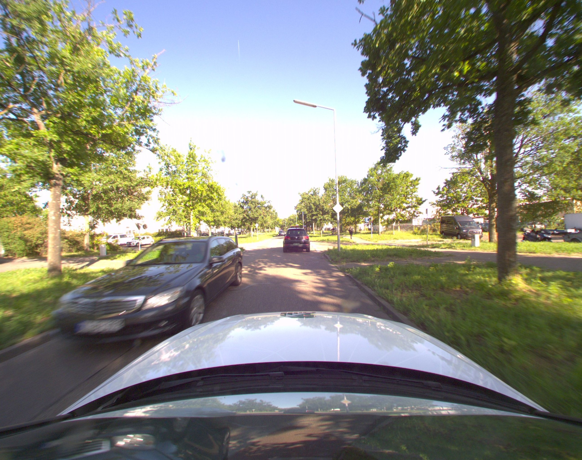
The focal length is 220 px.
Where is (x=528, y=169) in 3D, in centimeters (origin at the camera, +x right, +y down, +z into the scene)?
(1140, -285, 1064)

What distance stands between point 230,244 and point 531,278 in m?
7.01

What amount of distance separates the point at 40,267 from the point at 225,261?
35.6 ft

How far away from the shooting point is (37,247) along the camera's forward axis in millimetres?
15213

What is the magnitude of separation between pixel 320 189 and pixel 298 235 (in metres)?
32.7

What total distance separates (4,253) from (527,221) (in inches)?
2111

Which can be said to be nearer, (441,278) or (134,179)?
(441,278)

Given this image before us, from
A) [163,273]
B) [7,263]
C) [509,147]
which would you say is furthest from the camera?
[7,263]

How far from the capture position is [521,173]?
1107 centimetres

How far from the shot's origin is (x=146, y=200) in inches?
794

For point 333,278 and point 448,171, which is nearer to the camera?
point 333,278

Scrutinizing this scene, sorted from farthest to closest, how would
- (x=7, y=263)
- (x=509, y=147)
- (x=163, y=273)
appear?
(x=7, y=263) > (x=509, y=147) > (x=163, y=273)

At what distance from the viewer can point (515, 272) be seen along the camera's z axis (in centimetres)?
511

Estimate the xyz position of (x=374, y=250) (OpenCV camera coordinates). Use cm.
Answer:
(436, 116, 1191)

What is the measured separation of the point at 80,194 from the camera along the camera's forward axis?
62.9 ft

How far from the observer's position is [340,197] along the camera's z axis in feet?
165

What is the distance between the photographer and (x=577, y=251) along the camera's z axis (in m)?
8.79

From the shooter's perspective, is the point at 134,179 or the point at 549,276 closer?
the point at 549,276

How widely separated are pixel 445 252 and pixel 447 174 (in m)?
7.81

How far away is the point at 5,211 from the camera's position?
17.5 metres

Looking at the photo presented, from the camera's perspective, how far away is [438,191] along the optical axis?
1251 inches

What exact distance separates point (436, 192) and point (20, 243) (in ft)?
143

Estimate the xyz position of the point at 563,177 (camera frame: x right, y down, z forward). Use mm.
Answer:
(12235, -2287, 9920)
